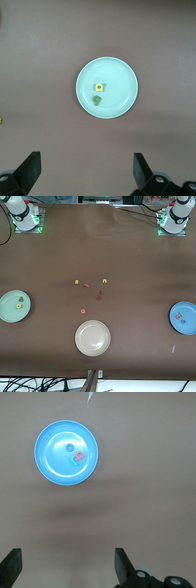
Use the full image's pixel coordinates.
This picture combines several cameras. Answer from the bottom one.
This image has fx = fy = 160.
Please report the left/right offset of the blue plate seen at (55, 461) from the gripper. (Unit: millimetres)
66 millimetres to the left
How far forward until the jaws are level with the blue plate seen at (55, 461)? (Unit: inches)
approx. 14.4 inches
